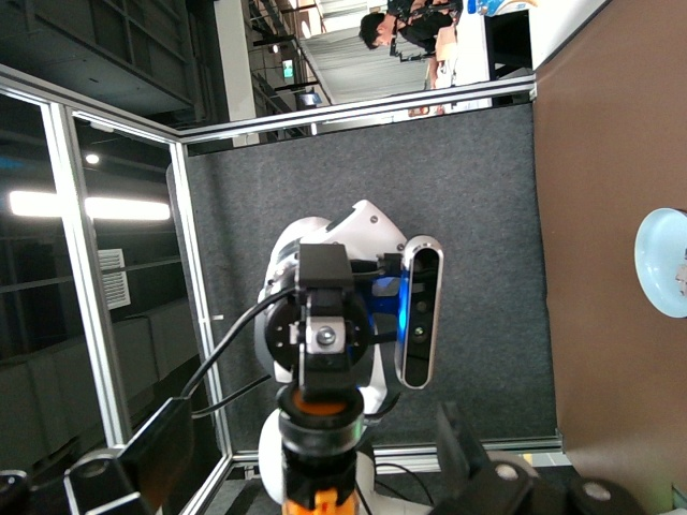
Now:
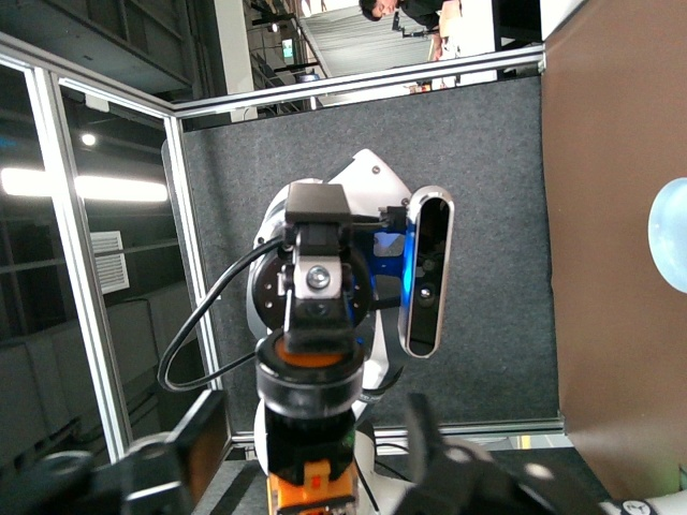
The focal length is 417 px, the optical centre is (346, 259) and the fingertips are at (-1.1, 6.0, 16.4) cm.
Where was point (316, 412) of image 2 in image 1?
[326, 451]
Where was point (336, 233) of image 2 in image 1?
[340, 296]
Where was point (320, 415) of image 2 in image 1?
[329, 454]
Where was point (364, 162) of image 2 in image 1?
[363, 213]
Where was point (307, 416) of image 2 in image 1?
[318, 455]
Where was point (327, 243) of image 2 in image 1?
[333, 304]
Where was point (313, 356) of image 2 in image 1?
[324, 405]
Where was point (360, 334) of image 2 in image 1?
[360, 366]
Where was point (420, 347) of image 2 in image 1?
[414, 379]
